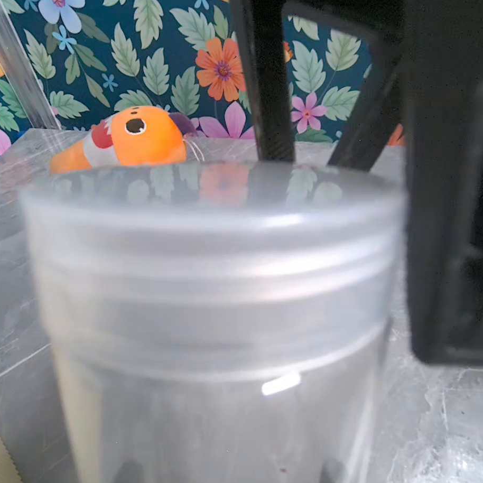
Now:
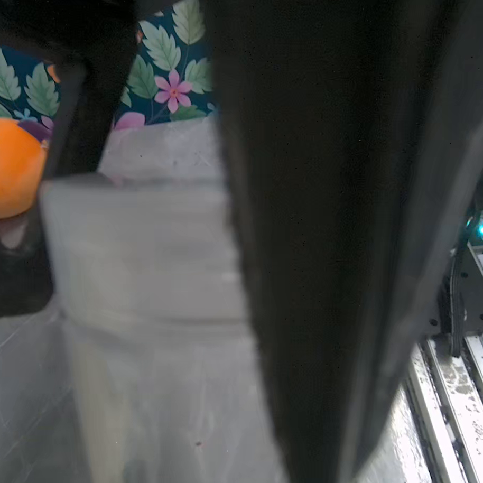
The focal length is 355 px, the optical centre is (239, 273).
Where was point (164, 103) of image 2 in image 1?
[294, 123]
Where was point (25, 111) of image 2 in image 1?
[166, 107]
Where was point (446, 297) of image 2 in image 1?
out of view
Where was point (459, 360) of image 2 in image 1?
out of view
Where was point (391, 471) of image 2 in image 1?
out of view
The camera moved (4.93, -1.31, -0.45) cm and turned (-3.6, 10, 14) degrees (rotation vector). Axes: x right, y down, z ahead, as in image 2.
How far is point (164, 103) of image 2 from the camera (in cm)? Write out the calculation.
Match in image 1: (294, 123)
Lens distortion: small, but non-square pixels can throw off triangulation
Estimated depth ≈ 56.7 cm
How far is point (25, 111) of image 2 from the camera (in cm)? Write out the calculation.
Match in image 1: (166, 107)
Lens distortion: small, but non-square pixels can throw off triangulation
Estimated depth ≈ 57.7 cm
